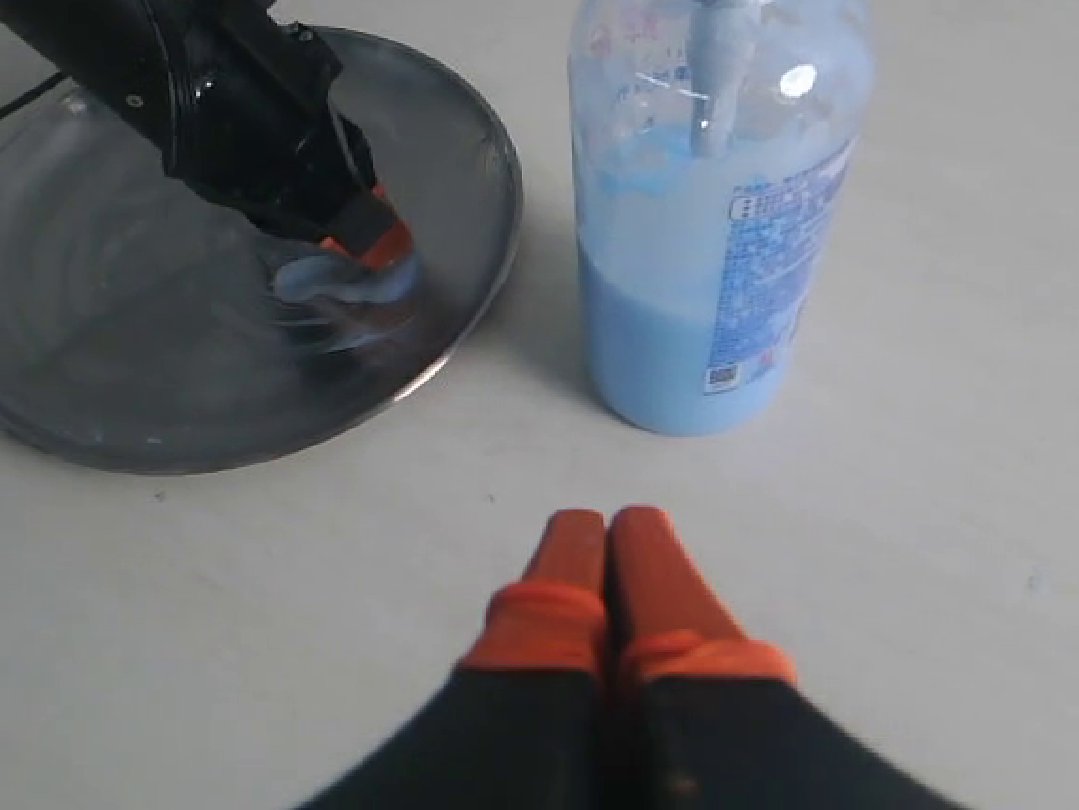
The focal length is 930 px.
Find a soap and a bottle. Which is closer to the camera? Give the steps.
Soap: at (326, 283), depth ≈ 40.8 cm
Bottle: at (722, 153), depth ≈ 24.5 cm
Compare the depths: 24.5 < 40.8
Closer: bottle
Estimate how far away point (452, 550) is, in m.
0.35
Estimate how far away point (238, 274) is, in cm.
41.2
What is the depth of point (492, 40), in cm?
50.6
